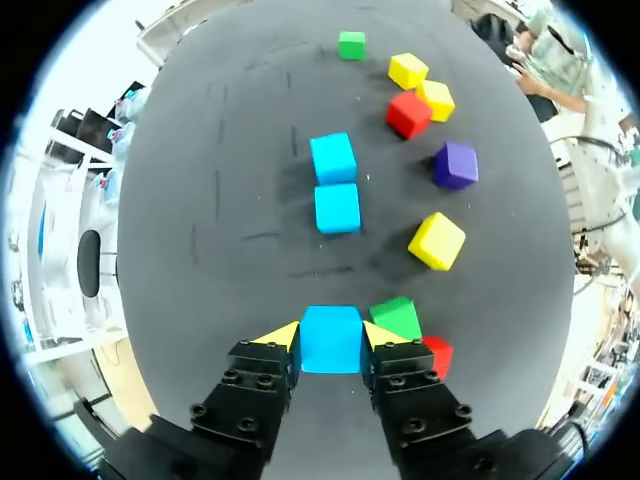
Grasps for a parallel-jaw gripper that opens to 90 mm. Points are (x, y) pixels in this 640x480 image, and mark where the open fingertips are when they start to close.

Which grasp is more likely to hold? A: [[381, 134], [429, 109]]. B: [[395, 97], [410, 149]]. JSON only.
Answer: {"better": "B", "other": "blocked"}

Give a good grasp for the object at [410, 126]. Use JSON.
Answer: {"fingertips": [[382, 99], [431, 146]]}

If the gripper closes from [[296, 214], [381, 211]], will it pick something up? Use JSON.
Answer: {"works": true}

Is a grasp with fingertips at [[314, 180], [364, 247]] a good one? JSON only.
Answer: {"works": false, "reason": "blocked"}

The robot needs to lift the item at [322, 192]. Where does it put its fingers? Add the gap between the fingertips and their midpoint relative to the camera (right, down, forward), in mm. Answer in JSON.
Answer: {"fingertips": [[306, 216], [370, 209]], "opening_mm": 52, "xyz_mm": [7, -25, 166]}

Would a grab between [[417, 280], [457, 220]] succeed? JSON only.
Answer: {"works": true}

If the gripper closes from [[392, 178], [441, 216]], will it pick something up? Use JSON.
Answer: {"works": false, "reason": "finger_hits_object"}

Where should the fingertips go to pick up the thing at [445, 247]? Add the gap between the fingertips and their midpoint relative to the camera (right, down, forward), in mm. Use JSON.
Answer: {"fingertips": [[399, 216], [461, 267]], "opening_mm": 71, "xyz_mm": [84, -2, 158]}

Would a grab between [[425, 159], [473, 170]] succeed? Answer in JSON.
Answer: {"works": true}

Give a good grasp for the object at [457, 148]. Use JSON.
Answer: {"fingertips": [[441, 135], [462, 213]]}

